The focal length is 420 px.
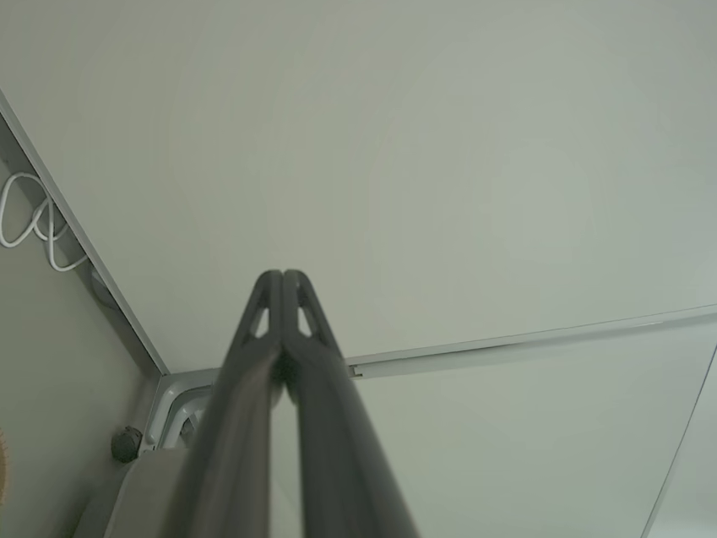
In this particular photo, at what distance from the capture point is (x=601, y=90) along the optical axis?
619mm

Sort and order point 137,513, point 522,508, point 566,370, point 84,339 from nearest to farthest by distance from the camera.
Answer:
point 137,513 → point 84,339 → point 566,370 → point 522,508

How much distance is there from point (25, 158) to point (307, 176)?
447mm

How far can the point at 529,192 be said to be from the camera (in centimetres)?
69.7

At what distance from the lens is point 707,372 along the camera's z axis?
0.986m

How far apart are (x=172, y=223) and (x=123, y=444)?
456 mm

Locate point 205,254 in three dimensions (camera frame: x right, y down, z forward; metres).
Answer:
(-0.267, -0.025, 0.694)

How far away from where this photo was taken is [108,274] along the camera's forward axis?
27.40 inches

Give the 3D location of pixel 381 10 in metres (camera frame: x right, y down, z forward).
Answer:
(0.030, -0.332, 0.520)

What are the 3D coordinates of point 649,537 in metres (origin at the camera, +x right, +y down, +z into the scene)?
(0.924, 0.859, 1.434)

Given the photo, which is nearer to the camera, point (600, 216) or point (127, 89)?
point (127, 89)

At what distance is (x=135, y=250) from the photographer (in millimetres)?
674

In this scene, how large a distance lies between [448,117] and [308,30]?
0.761 ft

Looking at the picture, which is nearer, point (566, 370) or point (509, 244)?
point (509, 244)

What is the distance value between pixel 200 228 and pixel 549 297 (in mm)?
652

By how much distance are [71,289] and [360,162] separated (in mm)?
579

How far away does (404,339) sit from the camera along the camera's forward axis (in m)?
0.859

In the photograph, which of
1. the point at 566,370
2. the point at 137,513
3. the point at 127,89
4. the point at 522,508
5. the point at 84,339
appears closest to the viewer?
the point at 127,89

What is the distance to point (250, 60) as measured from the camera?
529 mm

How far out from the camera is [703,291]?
85.7 centimetres

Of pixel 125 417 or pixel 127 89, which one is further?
pixel 125 417

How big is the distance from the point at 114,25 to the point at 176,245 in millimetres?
343

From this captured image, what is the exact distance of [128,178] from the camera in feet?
1.961
